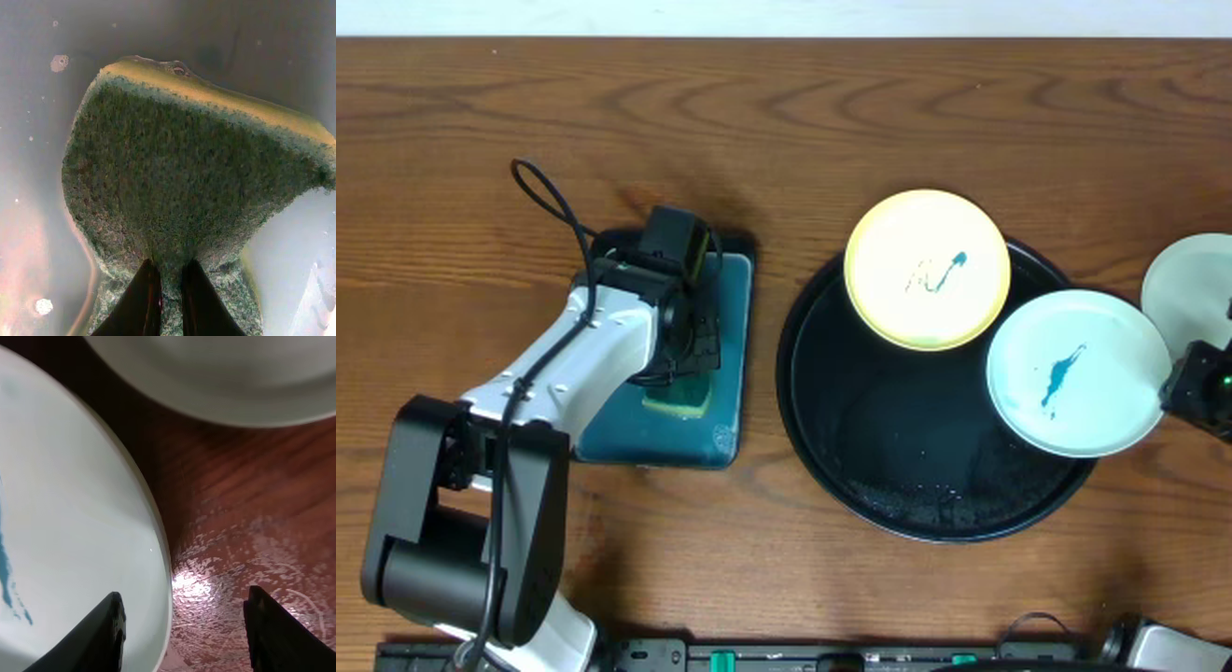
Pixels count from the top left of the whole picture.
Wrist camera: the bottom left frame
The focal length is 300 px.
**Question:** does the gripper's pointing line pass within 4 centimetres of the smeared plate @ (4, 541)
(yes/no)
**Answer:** no

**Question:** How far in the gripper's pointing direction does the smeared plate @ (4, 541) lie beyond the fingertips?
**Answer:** 0.066 metres

